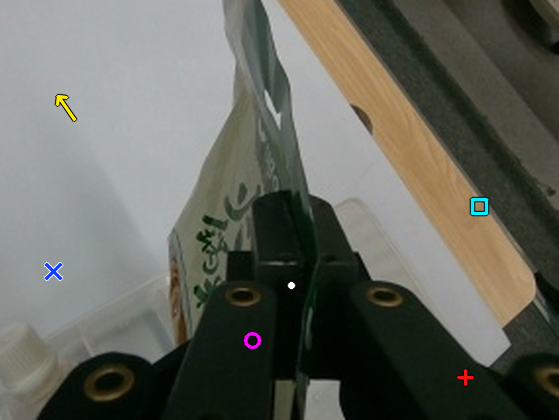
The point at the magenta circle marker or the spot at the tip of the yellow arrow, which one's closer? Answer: That would be the point at the magenta circle marker.
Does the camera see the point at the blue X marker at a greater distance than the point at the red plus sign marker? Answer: yes
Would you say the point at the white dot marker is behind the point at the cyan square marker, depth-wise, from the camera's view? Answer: no
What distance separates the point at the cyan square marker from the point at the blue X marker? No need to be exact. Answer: Approximately 42 cm.
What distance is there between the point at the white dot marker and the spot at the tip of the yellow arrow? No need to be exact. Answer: I get 34 cm.
